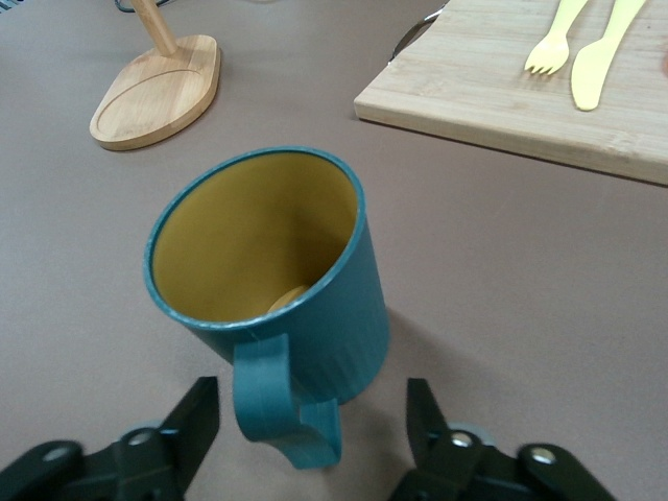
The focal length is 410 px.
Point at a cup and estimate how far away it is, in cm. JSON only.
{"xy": [261, 261], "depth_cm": 21.2}
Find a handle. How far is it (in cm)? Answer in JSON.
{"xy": [305, 432], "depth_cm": 12.8}
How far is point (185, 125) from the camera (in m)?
0.390
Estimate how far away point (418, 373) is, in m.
0.196
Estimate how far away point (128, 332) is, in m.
0.252
